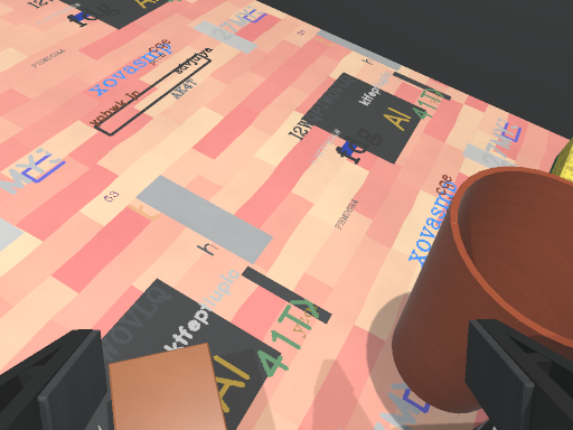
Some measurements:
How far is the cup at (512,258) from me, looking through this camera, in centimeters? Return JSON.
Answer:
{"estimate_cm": 24.6}
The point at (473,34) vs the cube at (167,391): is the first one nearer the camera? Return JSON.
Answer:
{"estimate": false}
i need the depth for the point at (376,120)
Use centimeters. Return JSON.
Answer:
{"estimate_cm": 39.5}
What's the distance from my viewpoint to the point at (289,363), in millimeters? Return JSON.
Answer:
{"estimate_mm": 251}
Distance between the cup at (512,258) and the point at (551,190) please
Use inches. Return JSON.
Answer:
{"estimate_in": 1.7}
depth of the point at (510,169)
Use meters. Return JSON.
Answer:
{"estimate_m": 0.213}
